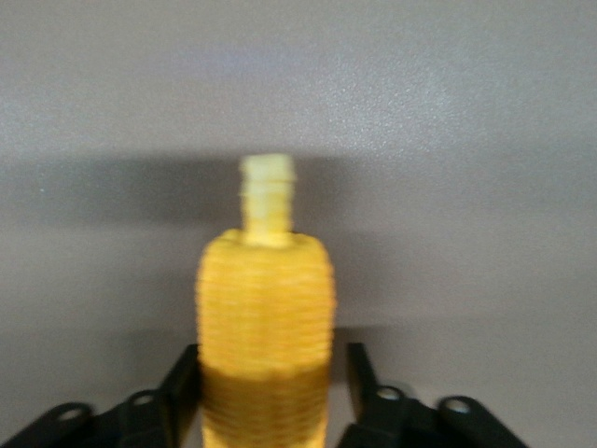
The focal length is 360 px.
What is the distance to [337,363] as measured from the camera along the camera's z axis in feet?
0.536

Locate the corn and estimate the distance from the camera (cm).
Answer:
(268,318), 11.9 cm

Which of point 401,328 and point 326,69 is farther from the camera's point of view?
point 401,328

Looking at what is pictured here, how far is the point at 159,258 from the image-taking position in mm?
151

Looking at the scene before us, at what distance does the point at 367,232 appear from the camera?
0.490ft

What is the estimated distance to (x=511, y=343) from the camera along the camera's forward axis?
0.160m

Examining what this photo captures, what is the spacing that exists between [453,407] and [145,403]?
0.092 metres

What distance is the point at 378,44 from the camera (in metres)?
0.134

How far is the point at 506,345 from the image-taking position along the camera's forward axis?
0.160 metres

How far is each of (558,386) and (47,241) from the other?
0.769 ft

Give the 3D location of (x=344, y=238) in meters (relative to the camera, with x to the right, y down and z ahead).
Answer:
(0.018, 0.005, 0.150)

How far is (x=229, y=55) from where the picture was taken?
13.5 cm

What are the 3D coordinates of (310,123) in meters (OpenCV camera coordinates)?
(0.004, -0.040, 0.140)

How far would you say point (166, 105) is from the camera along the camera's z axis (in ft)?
0.455

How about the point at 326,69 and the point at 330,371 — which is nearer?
the point at 326,69

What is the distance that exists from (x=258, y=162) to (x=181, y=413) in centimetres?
9.1

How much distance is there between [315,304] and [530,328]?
10.4 centimetres

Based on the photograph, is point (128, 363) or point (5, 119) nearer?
point (5, 119)
